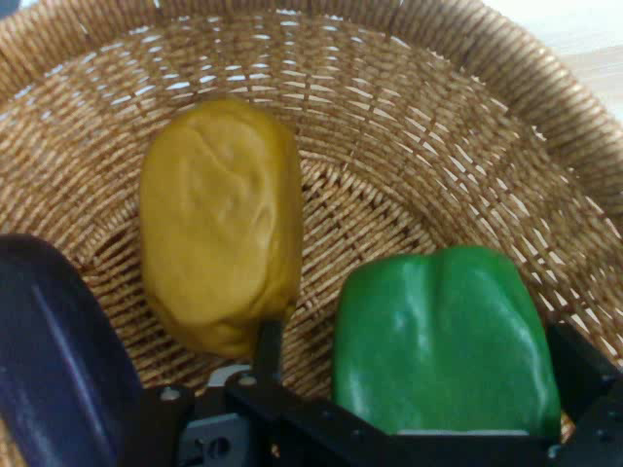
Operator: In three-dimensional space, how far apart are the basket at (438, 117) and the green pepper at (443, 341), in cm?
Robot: 8cm.
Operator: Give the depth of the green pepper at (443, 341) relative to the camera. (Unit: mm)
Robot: 161mm.
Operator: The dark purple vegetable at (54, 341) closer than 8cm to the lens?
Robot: No.
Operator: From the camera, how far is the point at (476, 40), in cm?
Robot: 18cm.
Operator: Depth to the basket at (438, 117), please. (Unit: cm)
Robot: 21cm.
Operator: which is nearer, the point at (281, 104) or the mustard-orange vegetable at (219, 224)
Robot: The mustard-orange vegetable at (219, 224).
